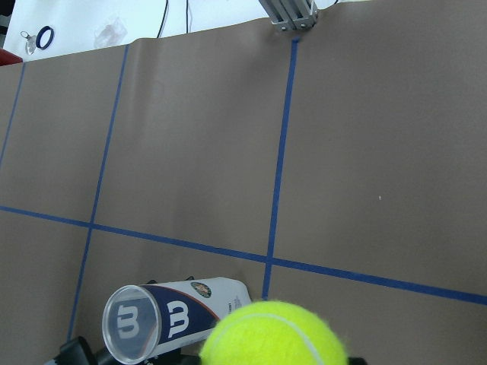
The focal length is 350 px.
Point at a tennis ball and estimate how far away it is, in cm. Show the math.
Pixel: (264, 332)
Opposite edges: (211, 333), (333, 333)
Size in pixels = 333 − 211 = 122 px
Real size ≈ 5.2 cm
Depth = focal length × real size ÷ size in pixels = 350 × 5.2 ÷ 122 = 14.9 cm
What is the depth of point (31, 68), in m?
0.950
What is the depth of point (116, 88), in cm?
76.5
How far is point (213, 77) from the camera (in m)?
0.639
